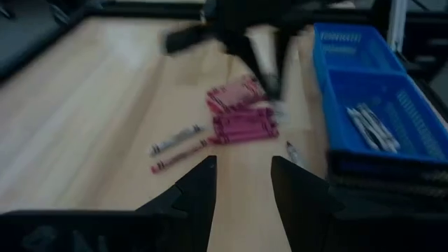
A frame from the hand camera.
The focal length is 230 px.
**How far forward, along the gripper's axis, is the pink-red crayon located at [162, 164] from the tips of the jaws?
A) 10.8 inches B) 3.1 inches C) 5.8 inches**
C) 5.8 inches

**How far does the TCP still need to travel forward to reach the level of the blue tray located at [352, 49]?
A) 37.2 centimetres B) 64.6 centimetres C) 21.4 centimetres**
A) 37.2 centimetres

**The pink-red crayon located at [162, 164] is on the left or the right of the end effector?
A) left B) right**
A) left

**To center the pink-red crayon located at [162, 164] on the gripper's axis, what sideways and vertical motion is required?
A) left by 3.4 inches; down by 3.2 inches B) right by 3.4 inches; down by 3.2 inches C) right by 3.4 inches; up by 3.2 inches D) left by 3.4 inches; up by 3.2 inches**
A) left by 3.4 inches; down by 3.2 inches

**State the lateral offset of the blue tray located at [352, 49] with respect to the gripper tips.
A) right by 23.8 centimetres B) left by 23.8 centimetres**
A) right by 23.8 centimetres

